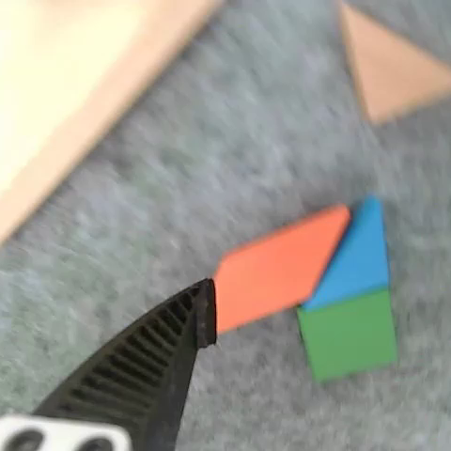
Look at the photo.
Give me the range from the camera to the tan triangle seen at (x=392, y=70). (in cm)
13.3 centimetres from the camera.
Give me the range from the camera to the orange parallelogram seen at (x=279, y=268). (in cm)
15.5 centimetres from the camera.
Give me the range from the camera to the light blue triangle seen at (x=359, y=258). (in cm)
15.5 centimetres from the camera.
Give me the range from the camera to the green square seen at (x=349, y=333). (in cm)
16.6 centimetres from the camera.
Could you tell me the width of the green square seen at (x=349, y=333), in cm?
It measures about 3.5 centimetres.
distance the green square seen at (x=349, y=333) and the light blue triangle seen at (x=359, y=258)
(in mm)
It comes to 32 millimetres.
